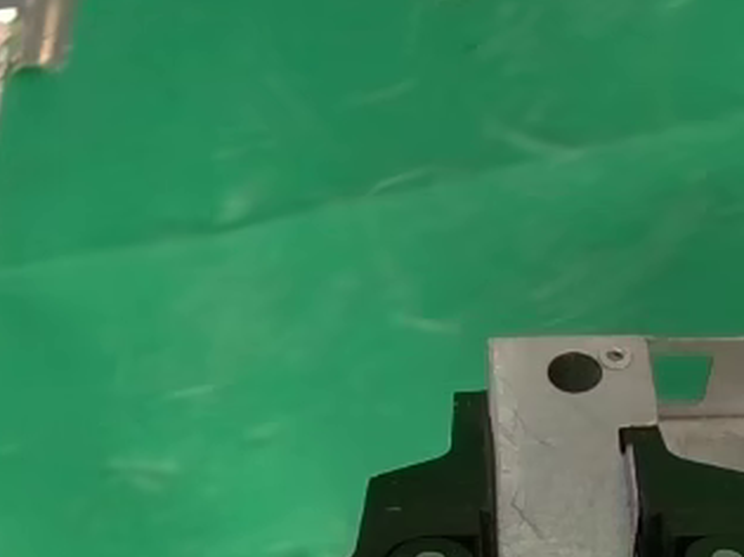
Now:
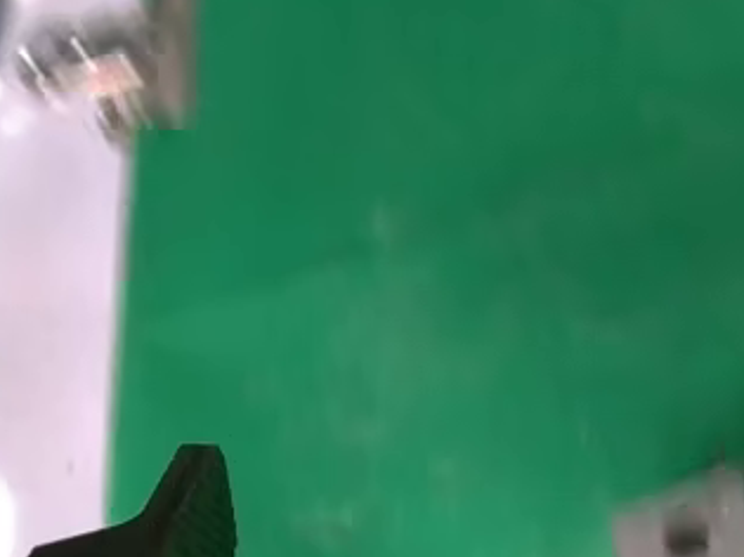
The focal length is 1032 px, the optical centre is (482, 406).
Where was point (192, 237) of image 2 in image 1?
[51, 187]
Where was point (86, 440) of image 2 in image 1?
out of view
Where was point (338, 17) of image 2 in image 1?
out of view
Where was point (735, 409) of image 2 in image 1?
hidden
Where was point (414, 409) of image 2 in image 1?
[243, 372]
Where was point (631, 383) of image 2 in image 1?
[443, 368]
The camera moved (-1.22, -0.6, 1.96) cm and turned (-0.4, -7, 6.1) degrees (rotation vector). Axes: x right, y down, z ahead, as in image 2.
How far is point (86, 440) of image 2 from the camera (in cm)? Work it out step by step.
Match in image 1: out of view, so can't triangulate
Depth by eye ≈ 44.7 cm
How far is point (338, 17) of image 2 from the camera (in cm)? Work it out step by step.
Match in image 1: out of view, so can't triangulate
Depth by eye ≈ 28.5 cm
